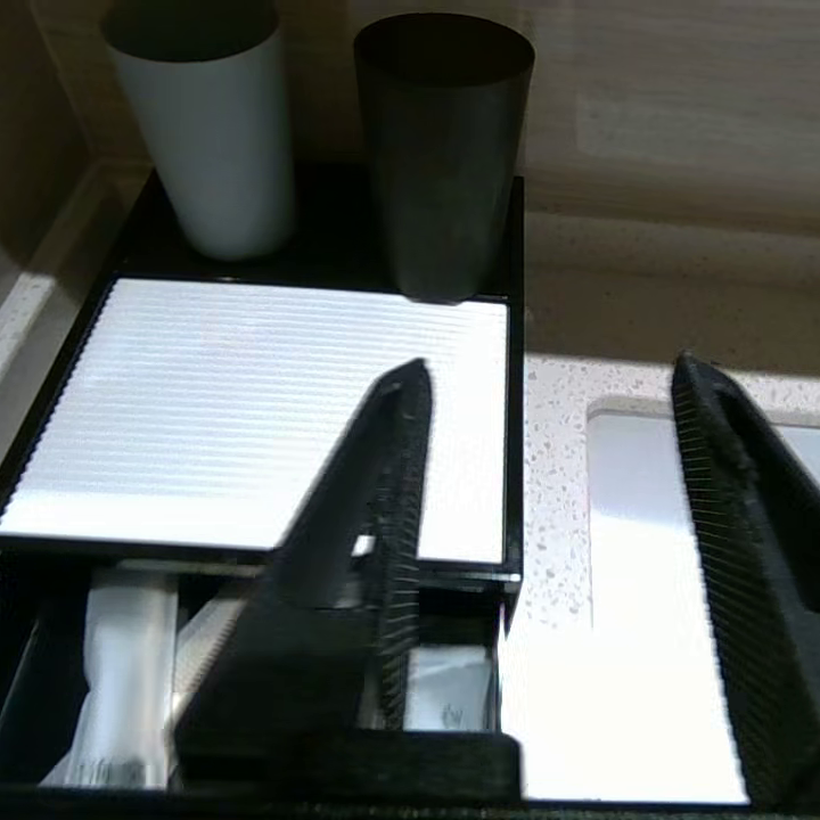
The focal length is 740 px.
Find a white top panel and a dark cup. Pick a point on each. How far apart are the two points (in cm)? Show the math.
White top panel: pixel (253, 423), depth: about 32.5 cm
Dark cup: pixel (441, 149), depth: about 31.0 cm
Offset across the image: about 14.2 cm
Depth offset = 32.5 - 31.0 = 1.5 cm
Straight-line distance = sqrt(offset across the image^2 + depth offset^2) = sqrt(14.2^2 + 1.5^2) = 14.3 cm
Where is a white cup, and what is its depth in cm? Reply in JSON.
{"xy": [207, 126], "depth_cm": 31.9}
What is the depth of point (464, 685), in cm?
28.9
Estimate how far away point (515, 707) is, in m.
0.325
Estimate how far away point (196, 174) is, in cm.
34.1
